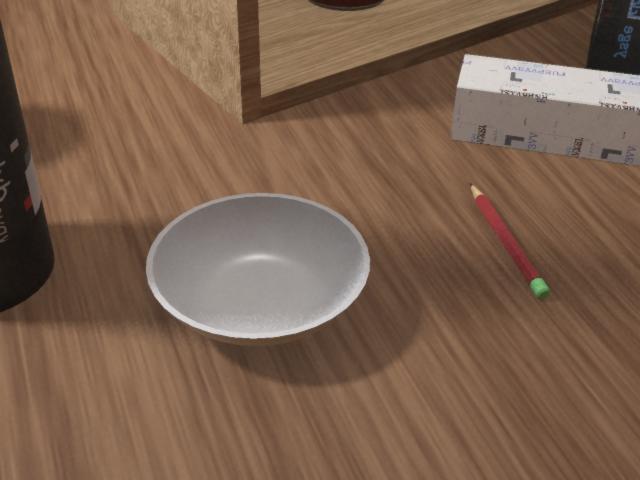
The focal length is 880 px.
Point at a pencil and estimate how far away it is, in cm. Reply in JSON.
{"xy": [511, 245], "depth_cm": 47.1}
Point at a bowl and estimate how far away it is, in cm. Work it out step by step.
Location: (258, 268)
Edge pixels: (146, 269), (368, 269)
Apparent size = 368 - 146 = 222 px
Actual size ≈ 10.6 cm
Distance from the camera = focal length × actual size / apparent size = 880 × 10.6 / 222 = 42.0 cm
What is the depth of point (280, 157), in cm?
54.5
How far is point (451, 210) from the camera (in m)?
0.506
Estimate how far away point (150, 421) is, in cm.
38.4
